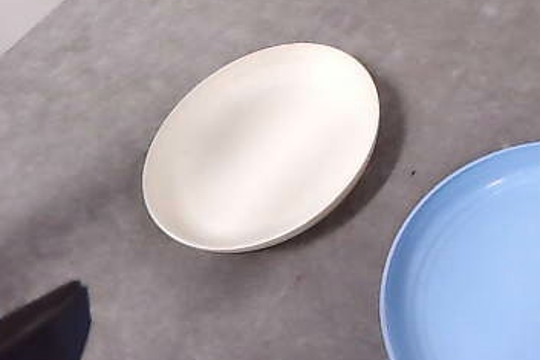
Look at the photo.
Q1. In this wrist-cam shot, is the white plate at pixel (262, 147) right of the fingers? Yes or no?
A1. no

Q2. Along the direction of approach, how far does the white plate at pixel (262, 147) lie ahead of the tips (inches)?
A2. 16.2 inches

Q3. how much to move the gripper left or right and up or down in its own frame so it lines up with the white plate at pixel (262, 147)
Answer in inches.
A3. left 2.6 inches, down 5.5 inches

